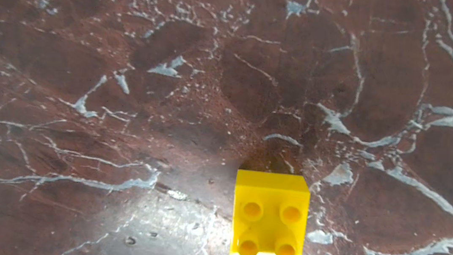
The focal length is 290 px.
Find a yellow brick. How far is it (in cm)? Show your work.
Position in the image: (270, 207)
Edges: (233, 213), (306, 220)
Apparent span = sqrt((306 - 233)^2 + (220 - 213)^2) = 73 px
Real span ≈ 3.1 cm
Depth = focal length * real span / apparent span = 290 * 3.1 / 73 = 12.3 cm
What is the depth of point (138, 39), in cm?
12.6
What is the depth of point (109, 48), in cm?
12.7
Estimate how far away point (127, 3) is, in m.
0.12
